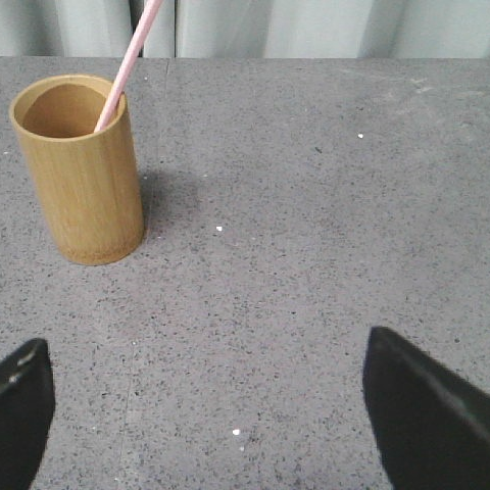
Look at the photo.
What's the remaining forward stroke to the bamboo cup? Answer in a sentence.
Measured along the approach axis, the fingertips are short of the bamboo cup by 227 mm.
Give me the range from the camera to the pale pink chopstick. Answer in a sentence.
From where the picture was taken, the pale pink chopstick is about 323 mm away.
camera image wise should i go up or down to be aiming at the pale pink chopstick
Answer in a sentence.
In the camera picture, the vertical way to aim at the pale pink chopstick is up.
side-to-side offset of the pale pink chopstick from fingertips
Answer in a sentence.
The sideways correction needed to align the end effector with the pale pink chopstick is 44 mm left.
